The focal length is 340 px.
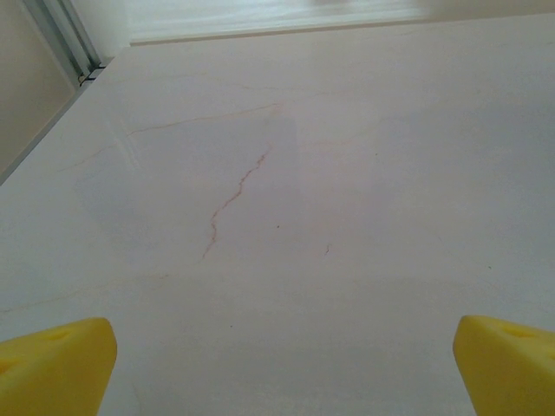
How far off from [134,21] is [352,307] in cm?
43.2

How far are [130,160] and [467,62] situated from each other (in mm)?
309

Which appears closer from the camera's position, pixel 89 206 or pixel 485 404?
pixel 485 404

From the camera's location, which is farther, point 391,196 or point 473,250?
point 391,196

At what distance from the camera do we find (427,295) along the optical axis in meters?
0.166

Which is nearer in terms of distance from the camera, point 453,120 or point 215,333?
point 215,333

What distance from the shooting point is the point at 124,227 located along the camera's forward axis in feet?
0.718

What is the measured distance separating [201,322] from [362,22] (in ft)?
1.257

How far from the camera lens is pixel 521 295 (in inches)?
6.33

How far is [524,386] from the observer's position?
0.068 m

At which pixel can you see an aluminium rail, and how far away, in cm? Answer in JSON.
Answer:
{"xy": [62, 36], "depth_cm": 40.3}

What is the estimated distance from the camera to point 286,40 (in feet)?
1.270

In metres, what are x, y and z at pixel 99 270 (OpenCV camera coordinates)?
(-0.104, 0.037, 0.198)

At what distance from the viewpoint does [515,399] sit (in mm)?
71

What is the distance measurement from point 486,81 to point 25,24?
464 millimetres

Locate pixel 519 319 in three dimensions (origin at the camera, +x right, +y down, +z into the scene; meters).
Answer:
(0.110, 0.051, 0.154)

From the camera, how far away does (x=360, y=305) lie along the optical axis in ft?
0.546

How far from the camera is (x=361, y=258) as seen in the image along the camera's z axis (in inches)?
7.25
